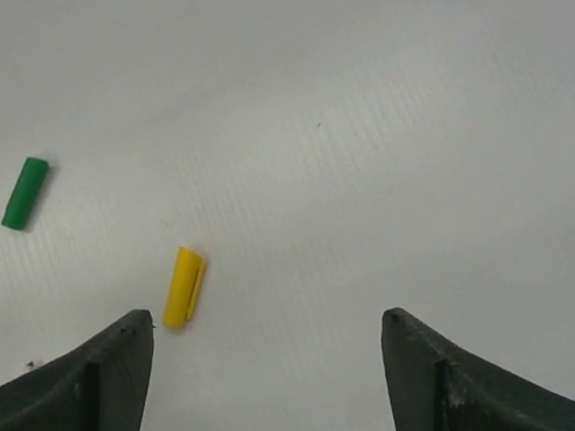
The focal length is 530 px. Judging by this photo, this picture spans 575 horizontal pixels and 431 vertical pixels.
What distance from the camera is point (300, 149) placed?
28.6cm

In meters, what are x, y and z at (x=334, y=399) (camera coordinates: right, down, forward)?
(0.023, 0.092, 0.259)

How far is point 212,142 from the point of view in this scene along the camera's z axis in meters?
0.292

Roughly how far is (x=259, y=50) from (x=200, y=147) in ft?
0.204

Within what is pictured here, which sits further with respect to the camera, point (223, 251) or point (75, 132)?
point (75, 132)

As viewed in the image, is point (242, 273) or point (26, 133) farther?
point (26, 133)

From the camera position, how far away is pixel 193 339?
0.272 meters

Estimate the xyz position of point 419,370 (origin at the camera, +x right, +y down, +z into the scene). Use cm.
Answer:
(2.8, 3.2, 11.0)

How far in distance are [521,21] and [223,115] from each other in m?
0.163

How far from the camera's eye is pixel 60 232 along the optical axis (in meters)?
0.291

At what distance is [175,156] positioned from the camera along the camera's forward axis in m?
0.293

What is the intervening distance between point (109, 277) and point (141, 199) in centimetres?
4.5

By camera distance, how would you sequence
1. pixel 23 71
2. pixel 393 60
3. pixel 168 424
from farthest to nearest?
pixel 23 71 > pixel 393 60 > pixel 168 424

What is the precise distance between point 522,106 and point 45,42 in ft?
0.877

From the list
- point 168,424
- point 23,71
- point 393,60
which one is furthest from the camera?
point 23,71

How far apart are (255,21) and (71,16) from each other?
110 millimetres

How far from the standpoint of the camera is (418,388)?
11.1 centimetres

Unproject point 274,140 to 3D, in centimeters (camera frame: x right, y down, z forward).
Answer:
(-0.7, -3.9, 28.9)

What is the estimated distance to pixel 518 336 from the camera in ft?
0.842

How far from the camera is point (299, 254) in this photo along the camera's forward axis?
275mm

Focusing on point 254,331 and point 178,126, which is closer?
point 254,331

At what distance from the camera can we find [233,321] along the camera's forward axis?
10.70 inches

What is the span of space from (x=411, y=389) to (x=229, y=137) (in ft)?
0.663
